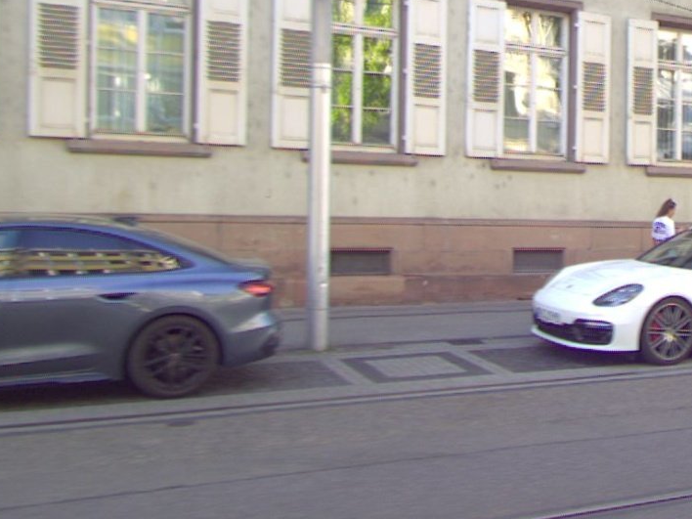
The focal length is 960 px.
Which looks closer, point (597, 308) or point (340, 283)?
point (597, 308)

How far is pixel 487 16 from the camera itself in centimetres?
1460

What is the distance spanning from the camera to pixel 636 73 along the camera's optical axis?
15.4 metres

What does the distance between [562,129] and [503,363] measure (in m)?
6.74

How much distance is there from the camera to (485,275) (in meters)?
14.8

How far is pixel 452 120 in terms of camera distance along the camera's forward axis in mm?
14589

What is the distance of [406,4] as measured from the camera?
1421 centimetres

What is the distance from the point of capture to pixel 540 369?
9.28m

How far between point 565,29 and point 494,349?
6878mm

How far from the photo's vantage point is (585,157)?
15290 millimetres

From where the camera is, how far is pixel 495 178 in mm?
14840

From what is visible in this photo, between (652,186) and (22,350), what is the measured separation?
10.7 m

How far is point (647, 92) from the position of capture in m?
15.5

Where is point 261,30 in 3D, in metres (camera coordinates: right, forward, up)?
(-1.10, 13.69, 3.01)

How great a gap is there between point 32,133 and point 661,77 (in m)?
11.9

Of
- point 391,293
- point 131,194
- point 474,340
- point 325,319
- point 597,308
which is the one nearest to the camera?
point 597,308

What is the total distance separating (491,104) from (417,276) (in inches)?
110

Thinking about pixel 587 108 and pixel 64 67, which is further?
pixel 587 108

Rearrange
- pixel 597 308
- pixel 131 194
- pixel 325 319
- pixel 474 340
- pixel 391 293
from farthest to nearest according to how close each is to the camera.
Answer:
1. pixel 391 293
2. pixel 131 194
3. pixel 325 319
4. pixel 474 340
5. pixel 597 308

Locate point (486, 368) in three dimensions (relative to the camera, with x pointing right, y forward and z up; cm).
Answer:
(134, 927, -101)

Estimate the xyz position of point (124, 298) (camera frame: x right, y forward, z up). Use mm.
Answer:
(-1709, 8508, -293)

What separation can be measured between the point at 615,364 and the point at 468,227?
5.48 meters
